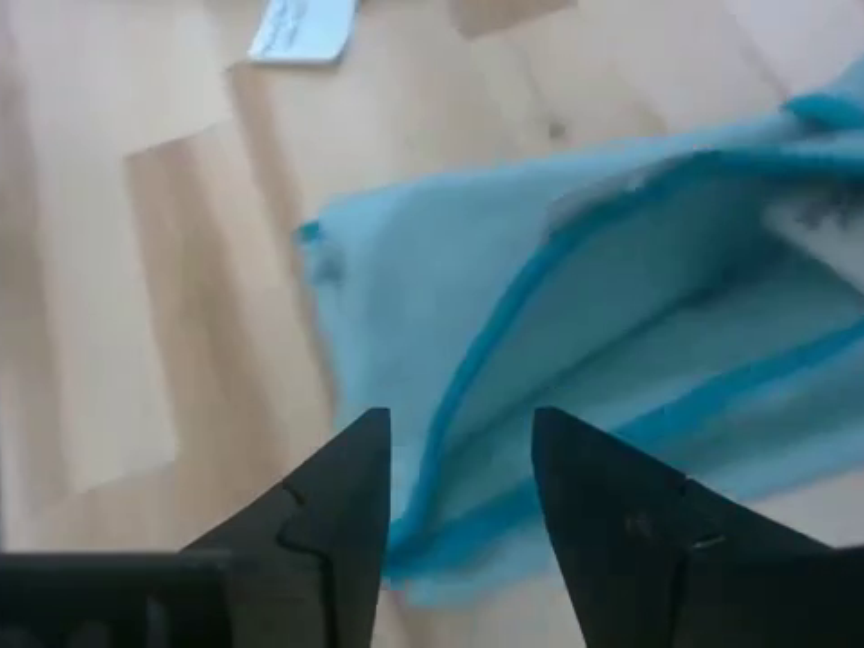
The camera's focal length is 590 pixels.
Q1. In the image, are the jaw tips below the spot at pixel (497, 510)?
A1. no

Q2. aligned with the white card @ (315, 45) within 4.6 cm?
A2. no

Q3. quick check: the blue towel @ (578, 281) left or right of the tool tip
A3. right

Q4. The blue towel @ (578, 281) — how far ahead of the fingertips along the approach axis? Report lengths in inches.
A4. 2

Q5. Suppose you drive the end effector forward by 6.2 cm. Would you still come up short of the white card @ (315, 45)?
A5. yes

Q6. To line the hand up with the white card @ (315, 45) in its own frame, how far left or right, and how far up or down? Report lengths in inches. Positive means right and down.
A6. -2, -3

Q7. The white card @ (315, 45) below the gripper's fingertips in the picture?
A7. no

